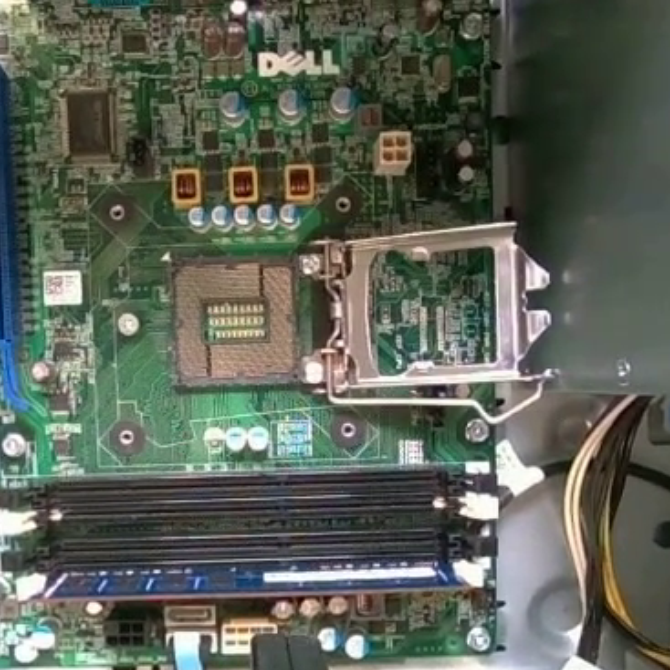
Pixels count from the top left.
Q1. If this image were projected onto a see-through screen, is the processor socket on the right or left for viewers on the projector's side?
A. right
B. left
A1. B

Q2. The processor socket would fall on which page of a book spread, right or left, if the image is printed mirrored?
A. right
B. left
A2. A

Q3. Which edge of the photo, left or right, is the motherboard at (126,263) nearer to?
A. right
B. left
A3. B

